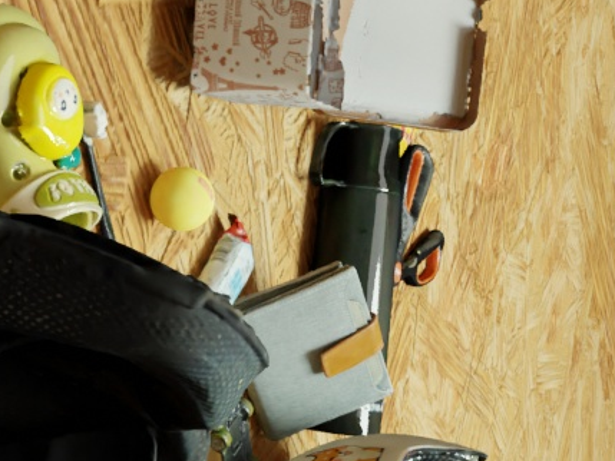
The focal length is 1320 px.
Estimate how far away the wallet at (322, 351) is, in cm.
94.7
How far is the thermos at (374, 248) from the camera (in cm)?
103.3
